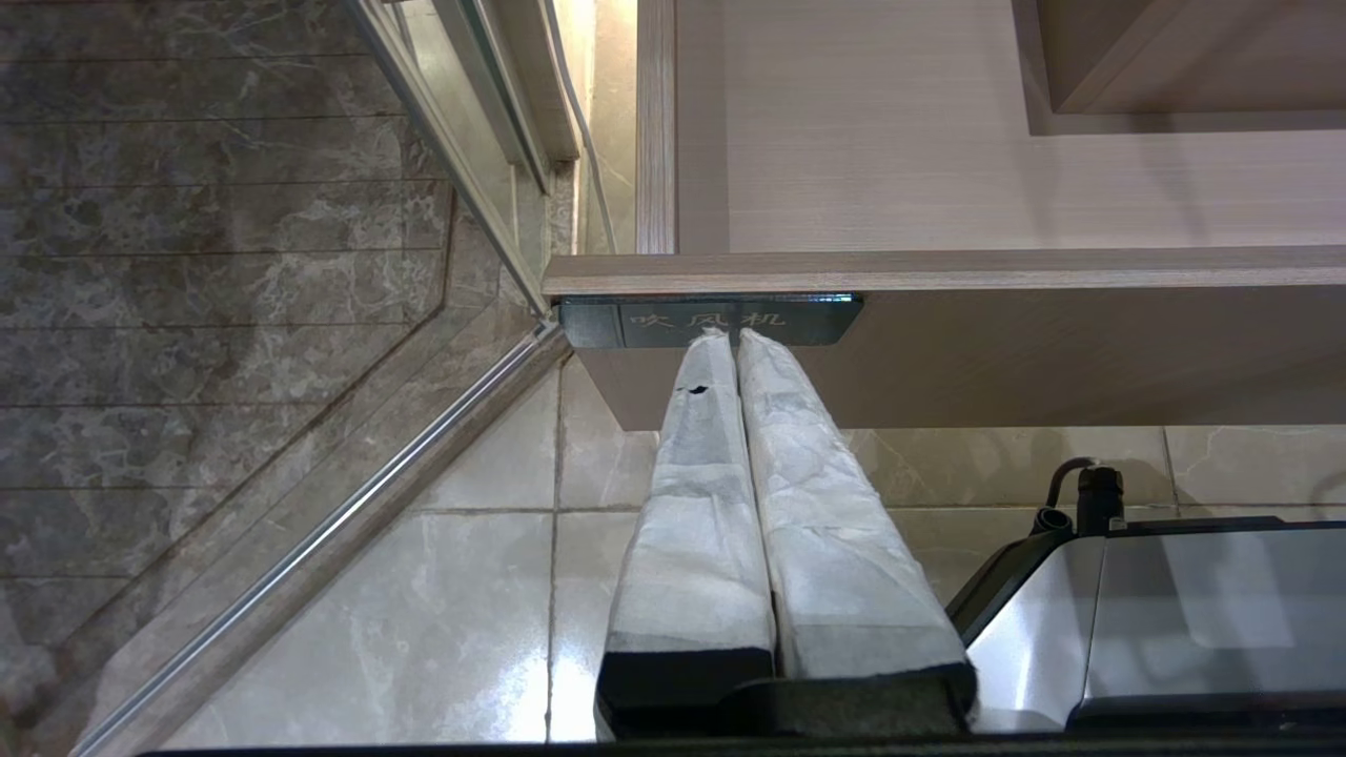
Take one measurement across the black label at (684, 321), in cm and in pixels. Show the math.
True span ≈ 9.5 cm
Edges: (562, 323), (856, 319)
Span in pixels = sqrt((856 - 562)^2 + (323 - 319)^2) = 294 px
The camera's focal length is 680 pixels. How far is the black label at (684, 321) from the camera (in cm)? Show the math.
Depth = focal length * true span / span in pixels = 680 * 9.5 / 294 = 22.0 cm
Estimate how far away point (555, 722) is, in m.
0.58
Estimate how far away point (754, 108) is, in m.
0.44
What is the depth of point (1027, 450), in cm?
64.0
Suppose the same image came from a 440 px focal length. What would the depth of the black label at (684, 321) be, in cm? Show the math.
Depth = focal length * true span / span in pixels = 440 * 9.5 / 294 = 14.2 cm
